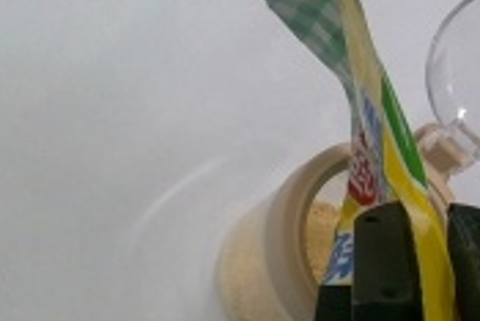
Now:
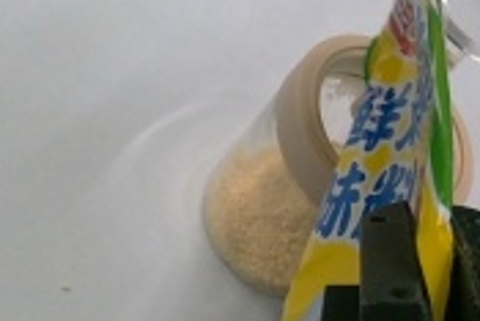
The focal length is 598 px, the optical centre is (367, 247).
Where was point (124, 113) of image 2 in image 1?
[148, 176]
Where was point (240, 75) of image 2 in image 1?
[267, 125]
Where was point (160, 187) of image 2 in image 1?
[178, 251]
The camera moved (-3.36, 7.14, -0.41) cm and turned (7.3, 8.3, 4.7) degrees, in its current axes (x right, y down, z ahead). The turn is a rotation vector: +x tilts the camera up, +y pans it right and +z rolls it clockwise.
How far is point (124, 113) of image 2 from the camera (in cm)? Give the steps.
Match in image 1: (148, 176)
Lens distortion: small
Without the rotation = (148, 176) rotated by (-7.3, -8.3, -4.7) degrees = (43, 273)
Disparity in y = 273 - 113 = 160 px
Pixels from centre = 273 - 247 = 26 px
Depth = (focal length · move down - pixels from centre · move ahead) / disparity = (598 · 7.14 - 26 · (-0.41)) / 160 = (4269.72 - (-10.66)) / 160 = 4280.38 / 160 = 26.8 cm
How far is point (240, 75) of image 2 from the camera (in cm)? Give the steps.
Match in image 1: (267, 125)
Lens distortion: small
Without the rotation = (267, 125) rotated by (-7.3, -8.3, -4.7) degrees = (171, 212)
Disparity in y = 212 - 75 = 137 px
Pixels from centre = 212 - 247 = -35 px
Depth = (focal length · move down - pixels from centre · move ahead) / disparity = (598 · 7.14 - (-35) · (-0.41)) / 137 = (4269.72 - 14.35) / 137 = 4255.37 / 137 = 31.1 cm
